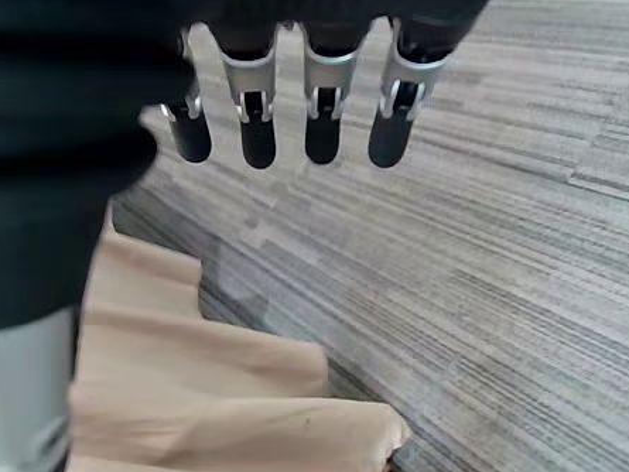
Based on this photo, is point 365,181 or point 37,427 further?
point 365,181

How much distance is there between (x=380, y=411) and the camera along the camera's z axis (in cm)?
52.1

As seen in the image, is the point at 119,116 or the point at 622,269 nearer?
the point at 119,116

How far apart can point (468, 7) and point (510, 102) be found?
69.6 centimetres

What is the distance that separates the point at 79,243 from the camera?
0.060m

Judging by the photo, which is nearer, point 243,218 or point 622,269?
point 622,269

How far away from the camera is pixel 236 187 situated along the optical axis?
95.7 centimetres

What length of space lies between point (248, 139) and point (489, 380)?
522mm

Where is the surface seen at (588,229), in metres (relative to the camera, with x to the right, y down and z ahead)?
(0.336, -0.008, 0.594)

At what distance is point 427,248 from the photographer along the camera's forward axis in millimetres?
687

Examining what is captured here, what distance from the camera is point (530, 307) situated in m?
0.593

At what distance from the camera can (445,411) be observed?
0.597m

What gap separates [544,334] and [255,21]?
59.9cm

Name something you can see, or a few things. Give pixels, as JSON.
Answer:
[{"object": "beige folds", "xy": [219, 426]}]

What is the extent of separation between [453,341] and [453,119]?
351 millimetres

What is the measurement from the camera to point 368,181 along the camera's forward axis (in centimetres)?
78.3

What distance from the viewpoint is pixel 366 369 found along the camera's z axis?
26.20 inches

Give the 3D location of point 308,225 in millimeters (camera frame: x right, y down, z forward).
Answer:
(-11, -19, 815)
